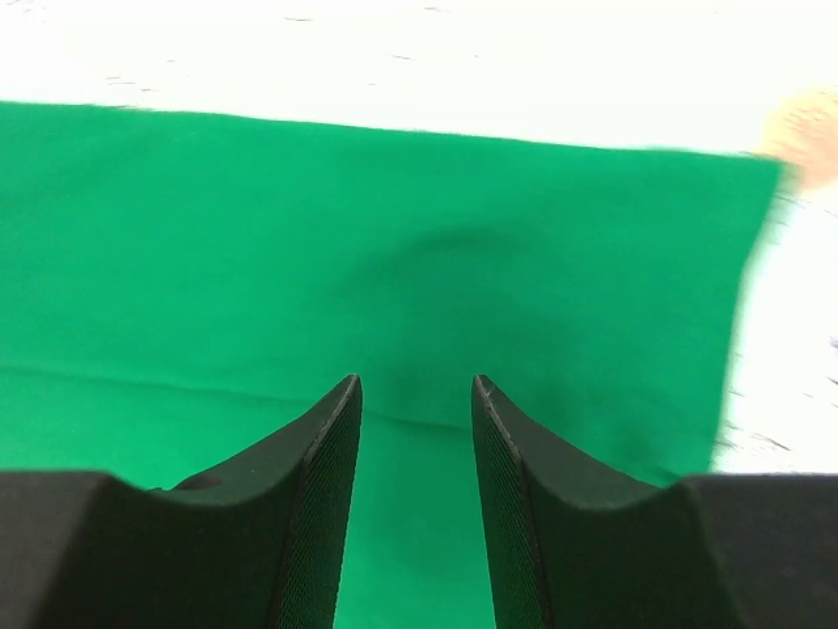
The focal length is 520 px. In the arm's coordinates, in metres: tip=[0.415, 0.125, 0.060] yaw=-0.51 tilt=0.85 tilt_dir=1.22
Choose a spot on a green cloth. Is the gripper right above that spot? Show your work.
Green cloth: at (204, 267)
Where the gripper would land: (437, 367)
Error right in the image ≈ -0.093 m
Error up in the image ≈ 0.037 m
Image right, in the arm's axes = (cos(yaw), sin(yaw)) = (cos(-0.51), sin(-0.51)) = (0.873, -0.488)
Image up, in the arm's axes = (-sin(yaw), cos(yaw)) = (0.488, 0.873)
Move = error right × image right + error up × image up = -0.093 × (0.873, -0.488) + 0.037 × (0.488, 0.873) = (-0.063, 0.078) m
New position = tip + move = (0.415, 0.125) + (-0.063, 0.078) = (0.352, 0.203) m
Distance to move = √((-0.063)² + 0.078²) = 0.100 m
Lined up (within 0.02 m)? 0.100 ≥ 0.02, so no
